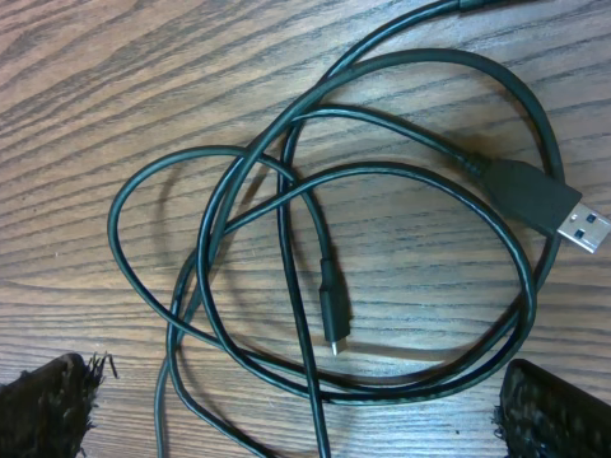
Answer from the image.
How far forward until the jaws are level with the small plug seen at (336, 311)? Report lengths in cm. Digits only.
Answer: 7.2
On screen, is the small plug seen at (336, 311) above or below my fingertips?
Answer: above
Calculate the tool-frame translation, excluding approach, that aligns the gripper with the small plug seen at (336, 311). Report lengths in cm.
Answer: right: 1.4 / down: 3.4
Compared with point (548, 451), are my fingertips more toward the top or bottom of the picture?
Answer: top
